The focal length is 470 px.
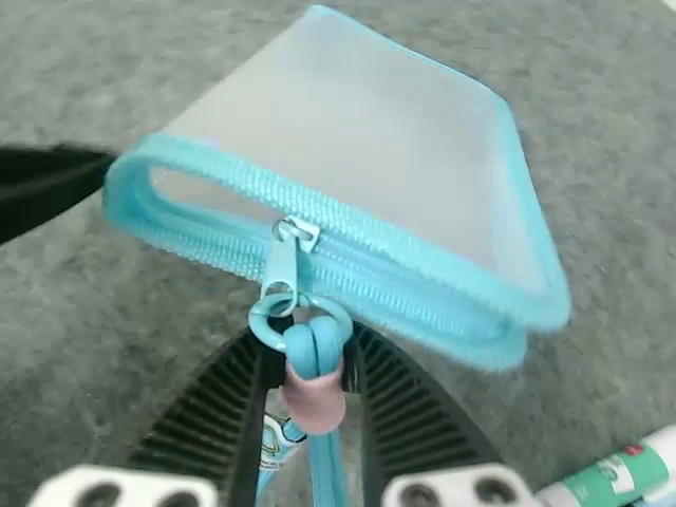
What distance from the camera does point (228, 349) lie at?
11.0cm

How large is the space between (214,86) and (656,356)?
0.28 metres

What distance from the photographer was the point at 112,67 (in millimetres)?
269

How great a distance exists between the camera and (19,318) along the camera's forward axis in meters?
0.22

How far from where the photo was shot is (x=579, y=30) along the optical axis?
1.052ft

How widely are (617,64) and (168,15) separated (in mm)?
287

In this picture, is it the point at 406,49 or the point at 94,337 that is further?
the point at 406,49

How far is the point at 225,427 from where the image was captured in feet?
0.29

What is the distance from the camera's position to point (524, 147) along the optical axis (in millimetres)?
288

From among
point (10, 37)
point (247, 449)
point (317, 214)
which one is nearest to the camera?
point (247, 449)

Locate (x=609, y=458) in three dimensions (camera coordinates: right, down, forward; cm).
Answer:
(12.7, 9.9, 23.1)

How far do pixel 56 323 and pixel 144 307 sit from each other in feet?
0.13

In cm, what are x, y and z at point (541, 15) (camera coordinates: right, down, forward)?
(13.0, -16.0, 32.0)

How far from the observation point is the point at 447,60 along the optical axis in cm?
30.1

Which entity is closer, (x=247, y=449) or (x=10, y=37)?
(x=247, y=449)

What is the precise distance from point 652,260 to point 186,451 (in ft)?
0.91

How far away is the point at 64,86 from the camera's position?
26.2 centimetres

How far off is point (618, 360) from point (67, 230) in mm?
291

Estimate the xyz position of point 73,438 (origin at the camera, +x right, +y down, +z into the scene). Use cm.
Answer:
(-12.1, 8.2, 21.1)

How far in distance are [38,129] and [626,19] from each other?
37.7 centimetres

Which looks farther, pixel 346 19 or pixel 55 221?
pixel 346 19

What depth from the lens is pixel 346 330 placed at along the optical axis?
4.86 inches

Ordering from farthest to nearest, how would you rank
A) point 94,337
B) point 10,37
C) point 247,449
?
1. point 10,37
2. point 94,337
3. point 247,449
